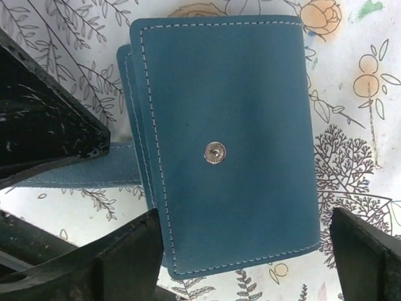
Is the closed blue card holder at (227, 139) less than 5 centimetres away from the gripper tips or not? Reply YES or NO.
YES
